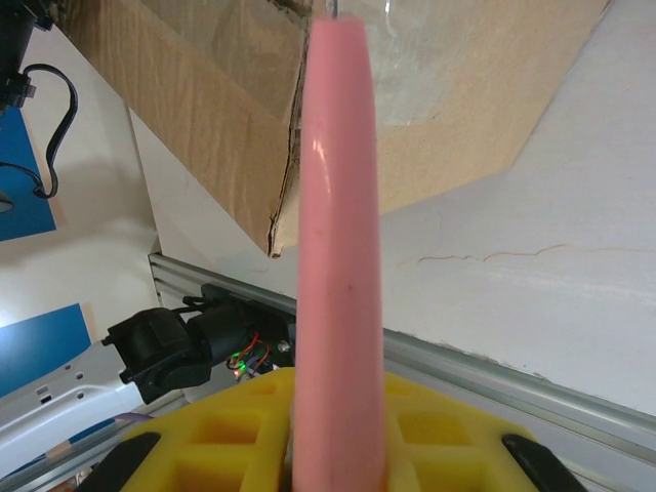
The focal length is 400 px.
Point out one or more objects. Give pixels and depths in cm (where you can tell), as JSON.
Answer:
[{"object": "box", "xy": [195, 113], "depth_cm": 12.7}, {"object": "clear tape", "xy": [431, 62]}]

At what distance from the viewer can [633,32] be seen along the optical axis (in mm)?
170

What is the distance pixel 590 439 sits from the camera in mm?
229

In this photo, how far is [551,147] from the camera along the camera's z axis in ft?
0.67

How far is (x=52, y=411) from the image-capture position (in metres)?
0.34

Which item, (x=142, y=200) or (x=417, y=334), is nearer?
(x=417, y=334)

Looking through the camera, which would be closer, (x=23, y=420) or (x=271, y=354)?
(x=23, y=420)

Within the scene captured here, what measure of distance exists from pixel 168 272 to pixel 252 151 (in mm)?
612

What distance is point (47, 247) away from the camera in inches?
24.07

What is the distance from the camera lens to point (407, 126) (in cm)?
11.9

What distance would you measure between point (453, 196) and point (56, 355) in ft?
2.20

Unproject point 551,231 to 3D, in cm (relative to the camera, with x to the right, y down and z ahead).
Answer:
(12.2, -0.8, 21.5)

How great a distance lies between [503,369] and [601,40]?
19.0 cm

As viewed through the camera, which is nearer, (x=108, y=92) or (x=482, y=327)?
(x=482, y=327)

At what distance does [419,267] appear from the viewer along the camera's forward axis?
28.7 centimetres

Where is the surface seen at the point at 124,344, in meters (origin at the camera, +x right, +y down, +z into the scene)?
(-0.199, 0.097, 0.394)

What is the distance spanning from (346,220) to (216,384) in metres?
0.67

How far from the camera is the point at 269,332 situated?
0.46 metres
